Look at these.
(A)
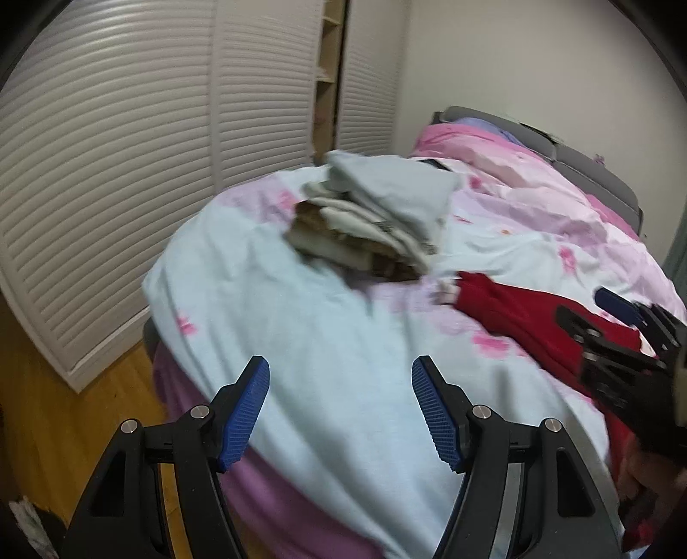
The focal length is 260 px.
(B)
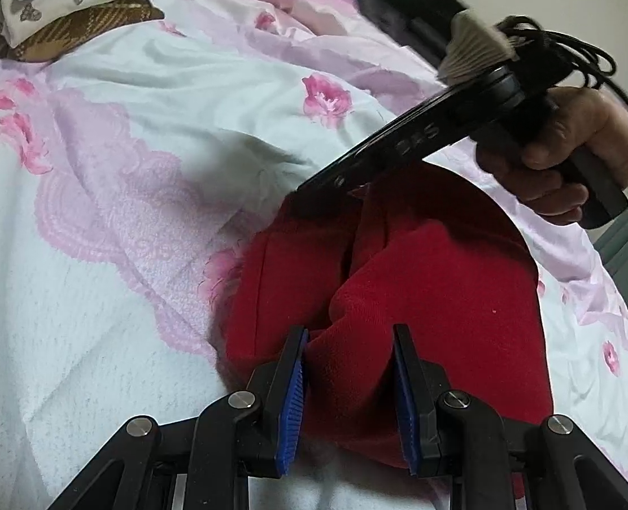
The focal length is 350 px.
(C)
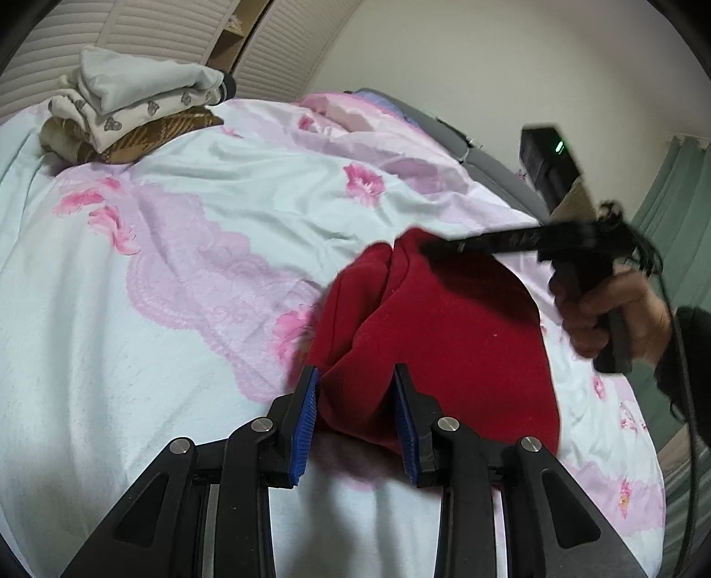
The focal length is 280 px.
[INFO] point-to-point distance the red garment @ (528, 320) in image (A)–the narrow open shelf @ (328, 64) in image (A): 1725mm
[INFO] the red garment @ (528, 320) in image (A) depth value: 269mm
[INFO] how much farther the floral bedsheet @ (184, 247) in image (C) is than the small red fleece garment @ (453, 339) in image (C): 46mm
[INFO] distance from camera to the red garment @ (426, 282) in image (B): 129mm
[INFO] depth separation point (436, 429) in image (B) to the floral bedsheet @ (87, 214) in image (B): 86mm
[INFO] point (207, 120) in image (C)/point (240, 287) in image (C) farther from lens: Point (207, 120) in image (C)
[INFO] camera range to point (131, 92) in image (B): 252mm
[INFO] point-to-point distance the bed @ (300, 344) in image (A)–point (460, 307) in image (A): 177mm
